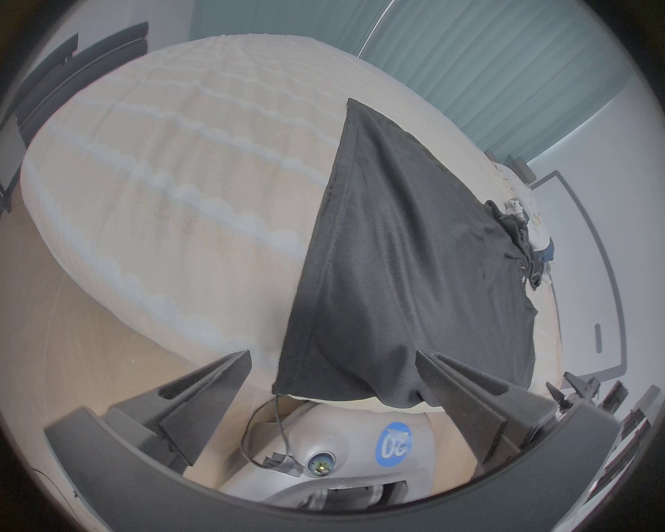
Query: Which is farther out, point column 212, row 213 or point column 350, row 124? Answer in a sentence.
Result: That's point column 350, row 124.
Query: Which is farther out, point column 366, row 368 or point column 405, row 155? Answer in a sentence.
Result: That's point column 405, row 155.
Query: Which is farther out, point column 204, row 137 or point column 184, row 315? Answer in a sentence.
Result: That's point column 204, row 137.
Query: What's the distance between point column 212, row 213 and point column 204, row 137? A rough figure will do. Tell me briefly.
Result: ~9 centimeters
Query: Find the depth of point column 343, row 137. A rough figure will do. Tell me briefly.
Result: About 20 centimeters from the camera.
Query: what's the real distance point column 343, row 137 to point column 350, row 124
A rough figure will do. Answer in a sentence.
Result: That's roughly 5 centimeters.
